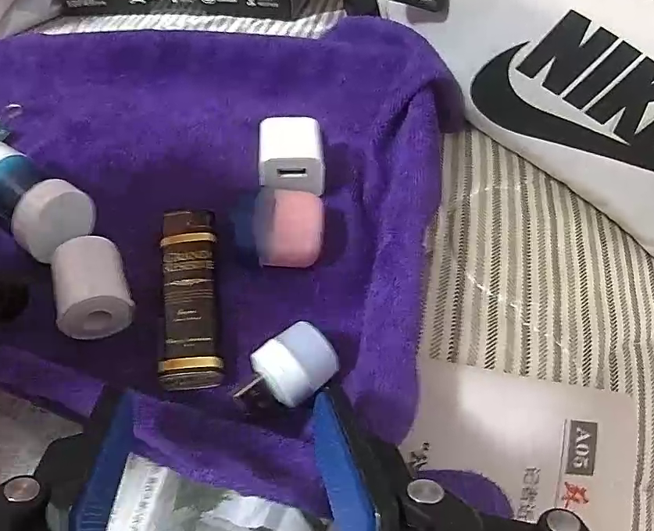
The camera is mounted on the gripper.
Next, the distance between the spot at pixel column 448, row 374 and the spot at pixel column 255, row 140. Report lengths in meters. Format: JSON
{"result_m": 0.147}
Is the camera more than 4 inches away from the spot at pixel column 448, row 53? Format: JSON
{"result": true}
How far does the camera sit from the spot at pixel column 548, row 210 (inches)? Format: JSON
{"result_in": 9.1}
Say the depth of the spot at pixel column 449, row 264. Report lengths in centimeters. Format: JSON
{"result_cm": 21.0}
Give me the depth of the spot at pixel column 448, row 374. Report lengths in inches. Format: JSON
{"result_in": 7.0}
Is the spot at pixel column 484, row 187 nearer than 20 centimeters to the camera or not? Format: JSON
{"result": false}
